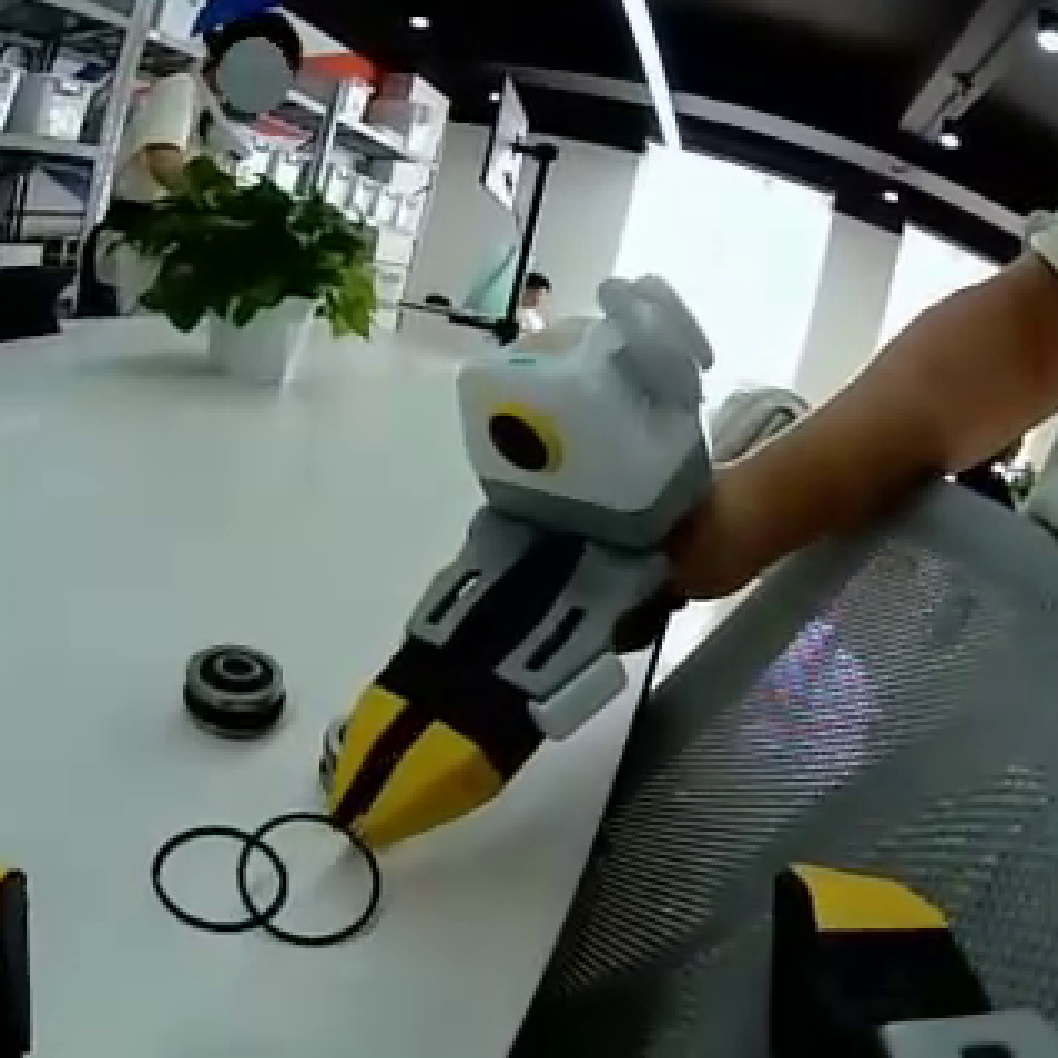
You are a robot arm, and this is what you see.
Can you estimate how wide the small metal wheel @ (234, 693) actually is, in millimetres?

It's about 41 mm across.

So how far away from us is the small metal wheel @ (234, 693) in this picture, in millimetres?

267 mm from the camera.

